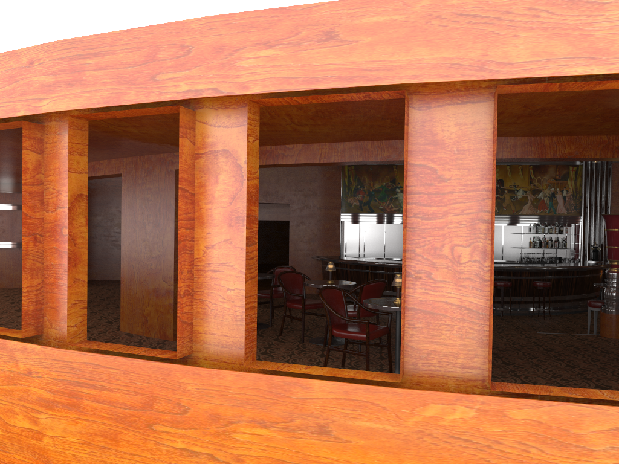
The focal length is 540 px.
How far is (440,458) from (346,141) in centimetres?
346

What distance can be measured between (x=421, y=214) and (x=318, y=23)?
1091mm

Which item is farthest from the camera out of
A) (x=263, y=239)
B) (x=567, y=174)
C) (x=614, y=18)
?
(x=263, y=239)

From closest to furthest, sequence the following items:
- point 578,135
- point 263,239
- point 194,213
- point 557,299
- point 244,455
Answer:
point 244,455, point 194,213, point 578,135, point 557,299, point 263,239

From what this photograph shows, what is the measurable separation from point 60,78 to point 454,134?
237 centimetres

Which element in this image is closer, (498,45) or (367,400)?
(498,45)

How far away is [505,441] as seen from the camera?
8.12ft

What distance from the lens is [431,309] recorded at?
2757mm

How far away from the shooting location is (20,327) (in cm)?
715

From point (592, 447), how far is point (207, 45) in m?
2.72

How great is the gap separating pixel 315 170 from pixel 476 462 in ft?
40.5

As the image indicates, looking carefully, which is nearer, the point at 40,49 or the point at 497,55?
the point at 497,55

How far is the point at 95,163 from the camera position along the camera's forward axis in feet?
24.2

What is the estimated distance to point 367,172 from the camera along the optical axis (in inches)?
575

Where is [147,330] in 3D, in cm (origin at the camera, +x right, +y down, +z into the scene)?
(-202, 113, 667)

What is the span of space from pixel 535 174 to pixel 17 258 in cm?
1269

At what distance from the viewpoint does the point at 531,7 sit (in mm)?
2421

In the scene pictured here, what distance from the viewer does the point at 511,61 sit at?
244cm

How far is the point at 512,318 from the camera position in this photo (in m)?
10.9

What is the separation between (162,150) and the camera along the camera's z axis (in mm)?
6217

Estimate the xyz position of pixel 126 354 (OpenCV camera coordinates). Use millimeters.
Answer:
(-1158, 730, 3384)

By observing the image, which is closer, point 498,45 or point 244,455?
point 498,45

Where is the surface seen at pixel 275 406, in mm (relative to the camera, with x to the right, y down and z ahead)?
(-177, 867, 2785)
